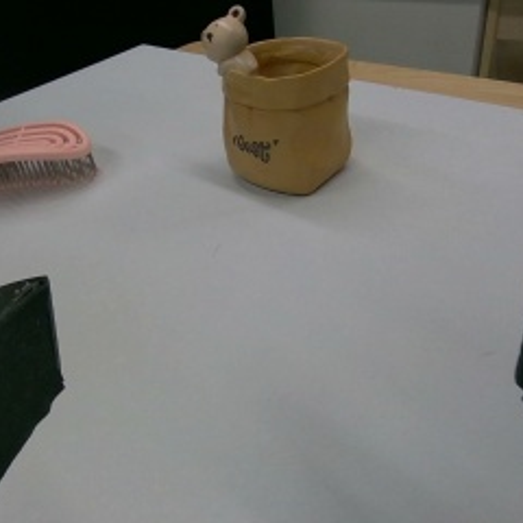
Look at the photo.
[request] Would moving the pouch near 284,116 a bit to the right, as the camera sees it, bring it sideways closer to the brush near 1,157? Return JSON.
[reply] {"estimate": "no"}
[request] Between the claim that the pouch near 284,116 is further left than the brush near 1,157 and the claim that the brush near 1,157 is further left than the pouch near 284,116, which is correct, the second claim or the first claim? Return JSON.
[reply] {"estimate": "the second claim"}
